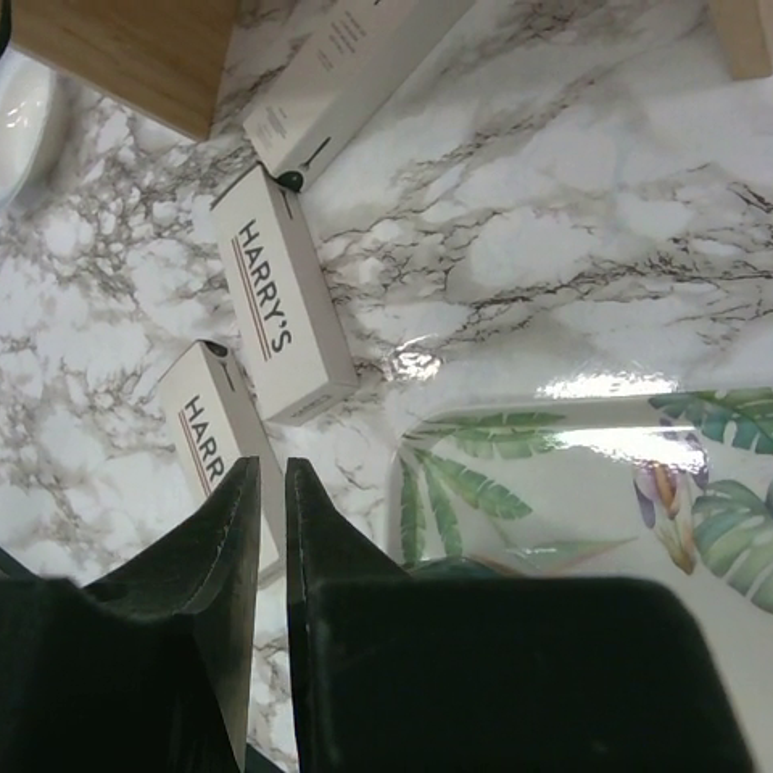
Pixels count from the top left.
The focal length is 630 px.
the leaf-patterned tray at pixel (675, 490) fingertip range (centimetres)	20.4
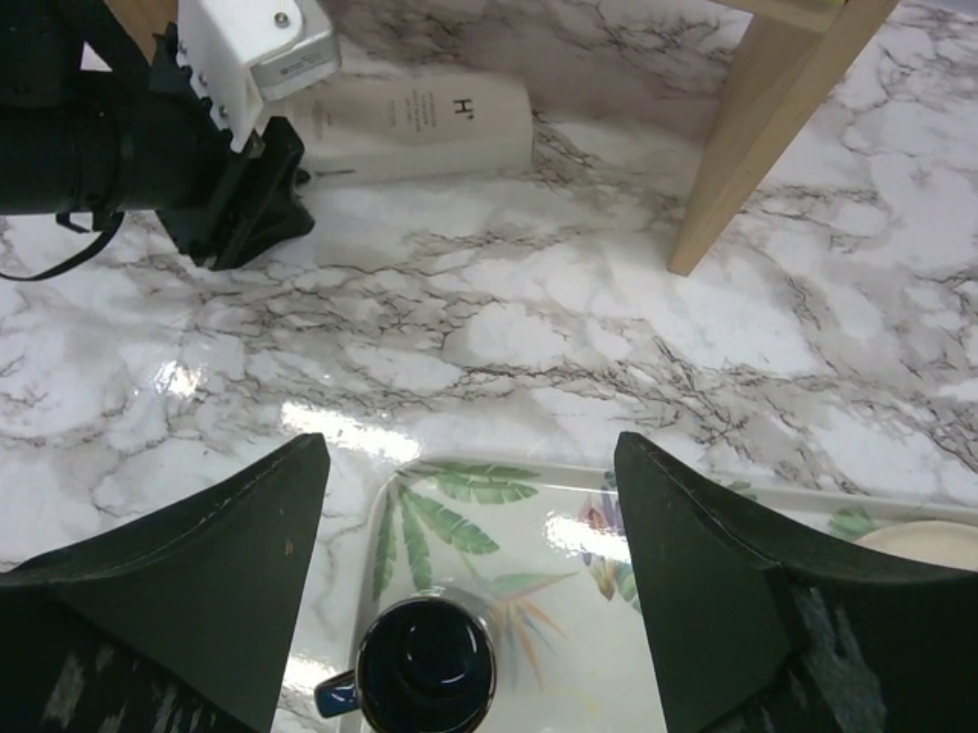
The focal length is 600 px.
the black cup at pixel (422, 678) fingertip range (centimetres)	19.2
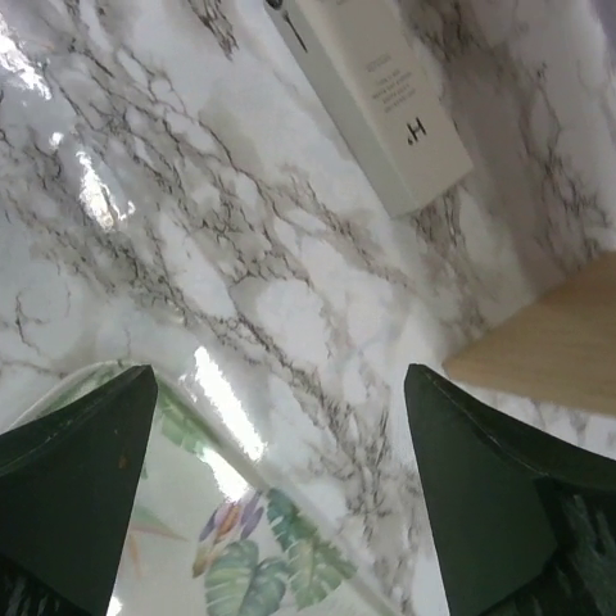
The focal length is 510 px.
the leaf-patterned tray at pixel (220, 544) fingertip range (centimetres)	21.3
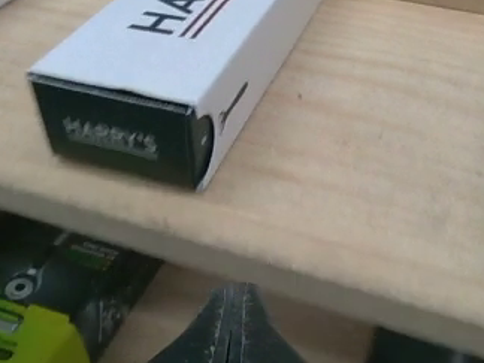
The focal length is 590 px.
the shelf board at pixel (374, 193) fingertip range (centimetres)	6.6
